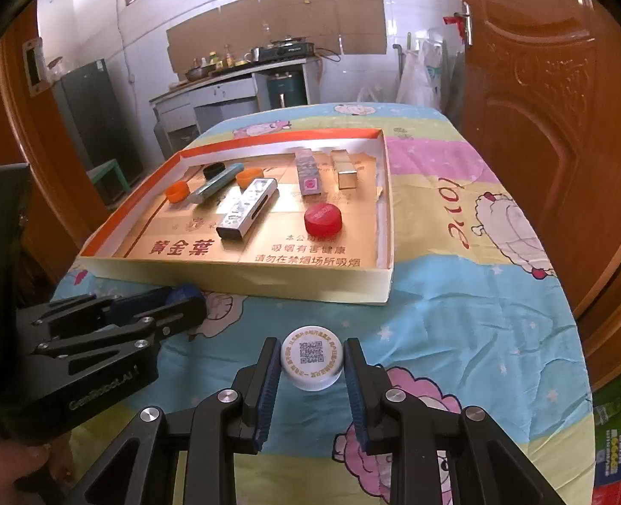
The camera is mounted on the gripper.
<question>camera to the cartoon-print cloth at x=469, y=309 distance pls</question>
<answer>About 0.142 metres</answer>
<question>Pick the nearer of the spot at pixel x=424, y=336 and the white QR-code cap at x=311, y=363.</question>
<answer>The white QR-code cap at x=311, y=363</answer>
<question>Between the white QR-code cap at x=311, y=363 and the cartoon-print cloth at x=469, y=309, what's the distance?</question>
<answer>About 0.106 metres</answer>
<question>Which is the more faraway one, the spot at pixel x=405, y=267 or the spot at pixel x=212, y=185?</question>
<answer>The spot at pixel x=212, y=185</answer>
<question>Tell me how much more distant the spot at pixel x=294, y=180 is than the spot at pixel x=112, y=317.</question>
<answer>About 0.138 metres</answer>
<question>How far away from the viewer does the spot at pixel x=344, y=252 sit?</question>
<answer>About 0.190 metres</answer>
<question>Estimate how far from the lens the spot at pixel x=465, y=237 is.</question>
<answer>About 0.188 metres</answer>
